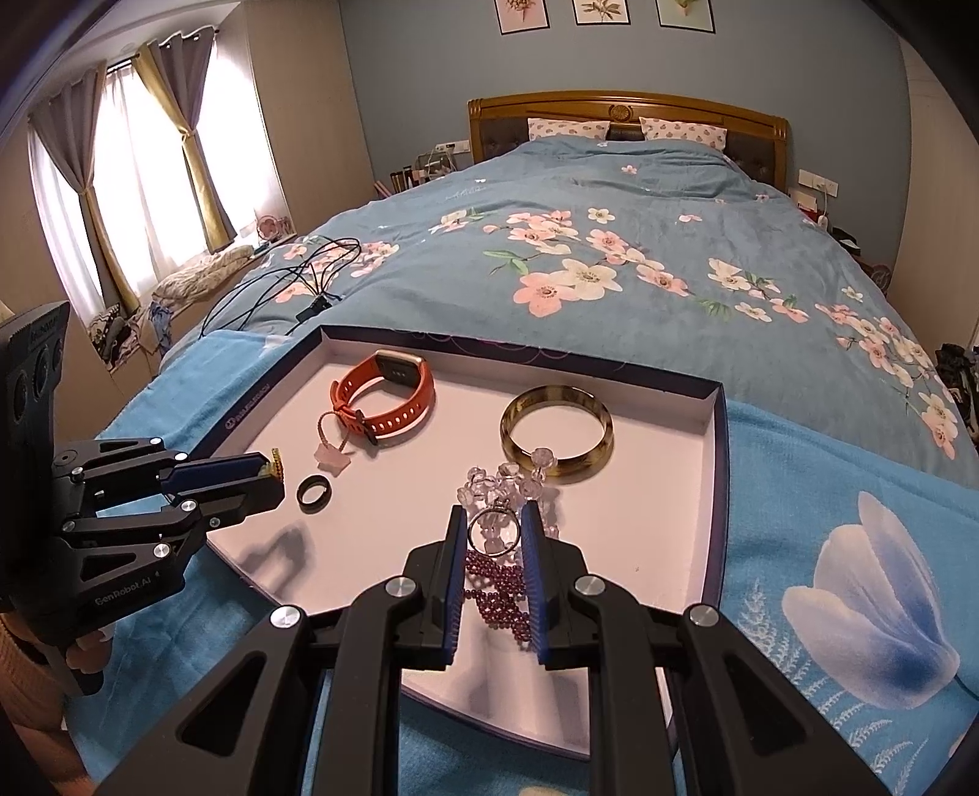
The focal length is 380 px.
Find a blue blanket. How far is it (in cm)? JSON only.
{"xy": [803, 487], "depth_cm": 15.1}
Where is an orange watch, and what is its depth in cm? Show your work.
Position in the image: (392, 366)
Endpoints: (341, 424), (427, 365)
Span in the image = √((427 − 341)² + (424 − 365)²) = 104 px
Actual span ≈ 6.5 cm
Depth = focal length × actual span / span in the image = 380 × 6.5 / 104 = 23.8 cm
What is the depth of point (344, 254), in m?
0.843
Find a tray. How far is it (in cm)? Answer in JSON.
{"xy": [647, 520], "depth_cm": 16.3}
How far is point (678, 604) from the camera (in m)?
0.132
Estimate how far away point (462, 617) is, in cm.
14.3
